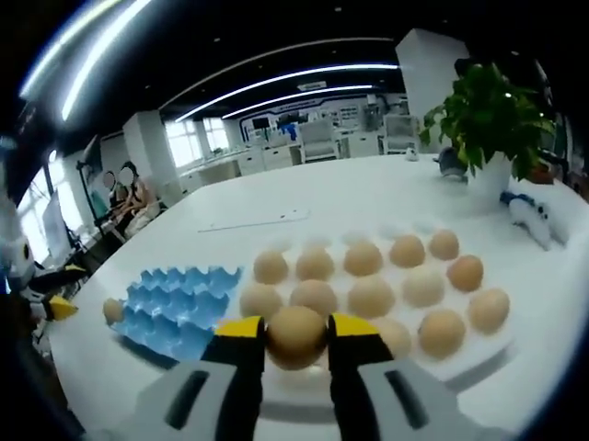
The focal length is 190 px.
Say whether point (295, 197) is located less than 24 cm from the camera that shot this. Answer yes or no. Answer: no
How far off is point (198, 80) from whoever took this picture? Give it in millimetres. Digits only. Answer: 2728
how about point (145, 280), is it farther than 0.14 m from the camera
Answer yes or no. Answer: yes
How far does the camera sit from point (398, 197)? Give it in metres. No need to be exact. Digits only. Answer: 0.40
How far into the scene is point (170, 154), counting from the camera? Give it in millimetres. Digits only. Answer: 3671
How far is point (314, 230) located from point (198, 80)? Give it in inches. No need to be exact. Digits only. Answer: 173
